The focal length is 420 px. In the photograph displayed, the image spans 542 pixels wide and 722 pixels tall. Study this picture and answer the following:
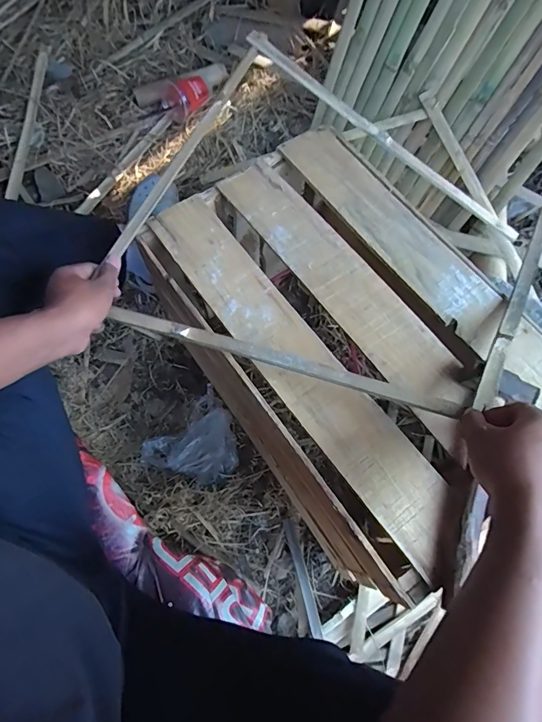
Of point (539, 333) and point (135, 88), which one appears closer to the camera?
point (539, 333)

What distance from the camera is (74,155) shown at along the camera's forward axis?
39.60 inches

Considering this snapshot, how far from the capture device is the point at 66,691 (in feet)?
0.909

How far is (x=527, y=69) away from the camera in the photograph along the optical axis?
2.454 ft

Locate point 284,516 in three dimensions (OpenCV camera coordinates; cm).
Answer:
(2.5, 29.5, 78.0)

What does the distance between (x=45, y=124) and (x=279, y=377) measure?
3.163 feet

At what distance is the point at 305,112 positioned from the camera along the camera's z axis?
3.532 ft

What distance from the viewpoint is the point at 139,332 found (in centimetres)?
89.9

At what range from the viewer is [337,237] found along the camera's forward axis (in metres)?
0.601

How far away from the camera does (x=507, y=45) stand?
750mm

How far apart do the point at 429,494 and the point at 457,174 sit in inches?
27.46

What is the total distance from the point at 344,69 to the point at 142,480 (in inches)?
37.17

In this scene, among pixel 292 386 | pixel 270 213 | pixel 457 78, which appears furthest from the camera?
pixel 457 78

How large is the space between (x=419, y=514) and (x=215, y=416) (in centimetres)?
42.2

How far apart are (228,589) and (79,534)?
8.53 inches

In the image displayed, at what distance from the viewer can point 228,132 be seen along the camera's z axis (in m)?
1.037

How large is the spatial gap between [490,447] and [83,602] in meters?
0.370

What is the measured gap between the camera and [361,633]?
70.0cm

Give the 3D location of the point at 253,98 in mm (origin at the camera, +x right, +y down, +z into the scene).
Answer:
(-46, -669, 1073)

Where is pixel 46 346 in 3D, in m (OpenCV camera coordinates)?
(-0.235, -0.015, 0.428)

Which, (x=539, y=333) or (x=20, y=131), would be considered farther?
(x=20, y=131)

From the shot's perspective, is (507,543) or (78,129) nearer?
(507,543)

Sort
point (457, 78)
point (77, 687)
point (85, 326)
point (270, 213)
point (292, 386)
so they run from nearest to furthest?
point (77, 687)
point (85, 326)
point (292, 386)
point (270, 213)
point (457, 78)
